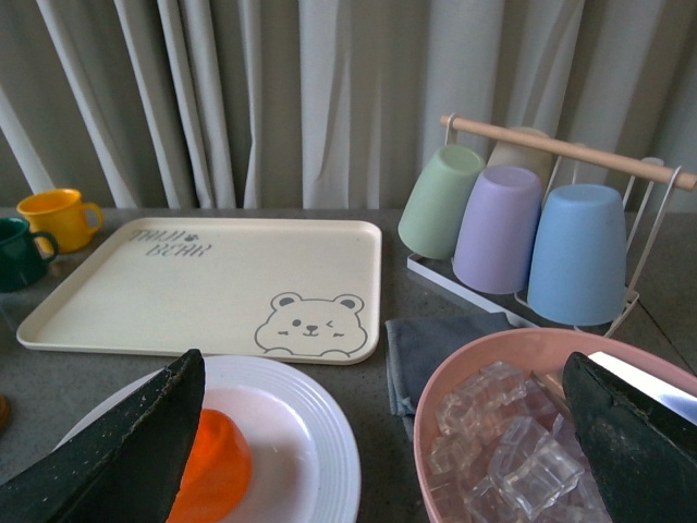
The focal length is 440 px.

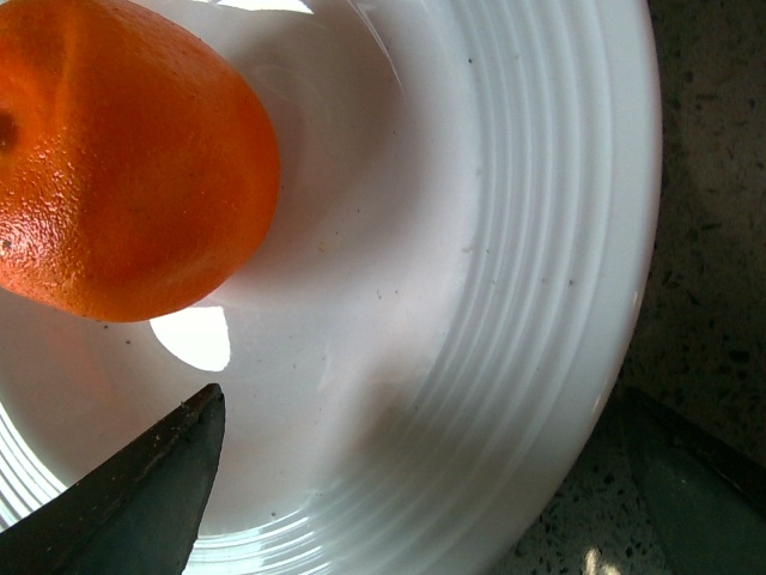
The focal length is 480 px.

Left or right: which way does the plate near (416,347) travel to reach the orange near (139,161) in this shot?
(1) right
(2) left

(2) left

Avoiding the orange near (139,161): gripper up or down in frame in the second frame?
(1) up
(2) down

(2) down

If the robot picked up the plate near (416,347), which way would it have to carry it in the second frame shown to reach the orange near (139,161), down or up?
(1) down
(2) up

(2) up

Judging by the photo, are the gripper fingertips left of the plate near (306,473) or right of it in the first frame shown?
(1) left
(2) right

(2) right

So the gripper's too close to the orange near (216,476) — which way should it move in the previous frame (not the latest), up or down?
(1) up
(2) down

(1) up

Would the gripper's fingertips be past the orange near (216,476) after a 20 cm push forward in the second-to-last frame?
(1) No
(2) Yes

(2) Yes

